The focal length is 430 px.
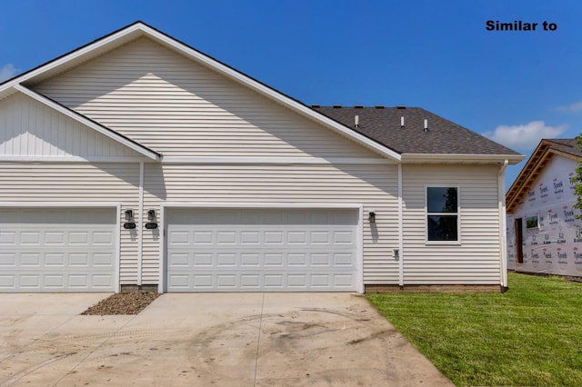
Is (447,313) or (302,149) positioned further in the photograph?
(302,149)

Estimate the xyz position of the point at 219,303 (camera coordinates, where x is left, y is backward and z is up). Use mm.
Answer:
(1541, -9180, -2385)

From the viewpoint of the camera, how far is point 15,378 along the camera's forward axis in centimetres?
490

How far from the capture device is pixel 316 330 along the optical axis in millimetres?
7027

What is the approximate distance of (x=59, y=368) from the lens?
5.23m

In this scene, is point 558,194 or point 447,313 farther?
point 558,194

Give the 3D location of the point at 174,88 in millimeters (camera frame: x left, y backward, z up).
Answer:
(2995, -10898, 2692)

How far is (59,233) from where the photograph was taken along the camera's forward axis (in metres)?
10.4

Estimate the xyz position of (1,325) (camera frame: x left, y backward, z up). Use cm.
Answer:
(504, -740, -230)

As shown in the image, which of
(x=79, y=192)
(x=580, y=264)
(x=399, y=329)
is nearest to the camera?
(x=399, y=329)

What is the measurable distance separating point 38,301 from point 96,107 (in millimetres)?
4828

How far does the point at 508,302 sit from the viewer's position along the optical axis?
31.7 feet

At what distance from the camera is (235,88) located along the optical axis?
10906 mm

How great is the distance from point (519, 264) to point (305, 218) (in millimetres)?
12907

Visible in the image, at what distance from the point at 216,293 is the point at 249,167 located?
3.22 meters

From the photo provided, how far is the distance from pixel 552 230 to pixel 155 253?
14.5 meters

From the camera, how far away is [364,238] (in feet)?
35.0

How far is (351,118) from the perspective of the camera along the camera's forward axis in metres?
14.1

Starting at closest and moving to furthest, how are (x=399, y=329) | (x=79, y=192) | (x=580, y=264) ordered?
(x=399, y=329) → (x=79, y=192) → (x=580, y=264)

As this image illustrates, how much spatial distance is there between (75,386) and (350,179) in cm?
768

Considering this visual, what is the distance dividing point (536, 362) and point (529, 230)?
1438 centimetres

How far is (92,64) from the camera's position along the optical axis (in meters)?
10.9

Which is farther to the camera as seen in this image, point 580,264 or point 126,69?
point 580,264
